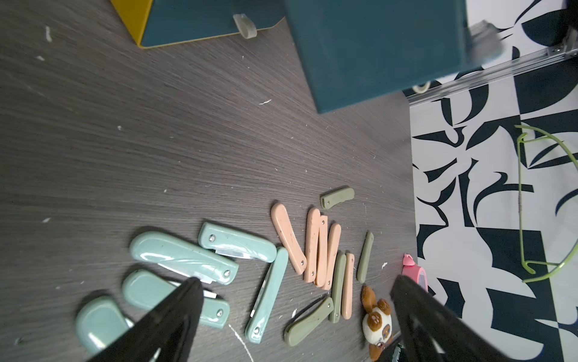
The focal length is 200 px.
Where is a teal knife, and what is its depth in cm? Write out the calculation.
Position in the image: (155, 246)
Edge pixels: (132, 240), (235, 275)
Span in pixels = √((235 - 132)² + (275 - 240)²) = 109 px
True span ≈ 9.6 cm
Depth = focal length · true span / span in pixels = 200 · 9.6 / 109 = 17.6 cm
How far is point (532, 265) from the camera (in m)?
0.561
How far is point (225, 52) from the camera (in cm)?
23.8
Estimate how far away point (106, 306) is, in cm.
14.2
